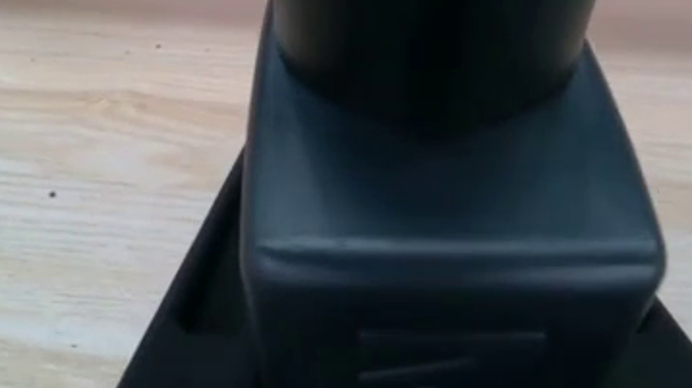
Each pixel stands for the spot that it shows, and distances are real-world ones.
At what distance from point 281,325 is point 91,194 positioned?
0.675 feet

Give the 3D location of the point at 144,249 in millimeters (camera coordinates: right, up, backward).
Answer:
(-71, -20, -224)

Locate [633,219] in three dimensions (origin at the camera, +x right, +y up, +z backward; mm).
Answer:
(28, -2, -61)

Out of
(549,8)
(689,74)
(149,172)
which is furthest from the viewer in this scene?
(689,74)

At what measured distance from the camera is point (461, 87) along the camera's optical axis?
6.3cm

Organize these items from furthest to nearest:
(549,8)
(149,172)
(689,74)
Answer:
1. (689,74)
2. (149,172)
3. (549,8)

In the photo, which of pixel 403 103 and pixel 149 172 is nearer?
pixel 403 103

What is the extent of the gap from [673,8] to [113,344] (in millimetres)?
346

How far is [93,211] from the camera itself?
238 millimetres

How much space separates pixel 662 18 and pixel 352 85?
1.150 ft

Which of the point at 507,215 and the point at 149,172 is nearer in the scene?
the point at 507,215

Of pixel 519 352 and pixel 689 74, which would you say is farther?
pixel 689 74

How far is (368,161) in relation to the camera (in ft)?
0.21

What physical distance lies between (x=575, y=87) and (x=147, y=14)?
1.087 ft

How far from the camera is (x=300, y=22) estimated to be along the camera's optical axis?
0.07 metres

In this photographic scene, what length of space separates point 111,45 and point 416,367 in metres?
0.31

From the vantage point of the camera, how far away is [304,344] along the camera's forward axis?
0.210 ft

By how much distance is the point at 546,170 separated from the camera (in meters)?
0.06

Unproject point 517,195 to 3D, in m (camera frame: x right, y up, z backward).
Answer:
(0.017, 0.000, -0.062)

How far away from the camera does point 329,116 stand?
0.07 meters

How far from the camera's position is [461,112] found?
6.5 cm

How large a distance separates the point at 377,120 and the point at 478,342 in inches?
0.98

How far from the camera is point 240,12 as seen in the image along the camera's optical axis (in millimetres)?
359
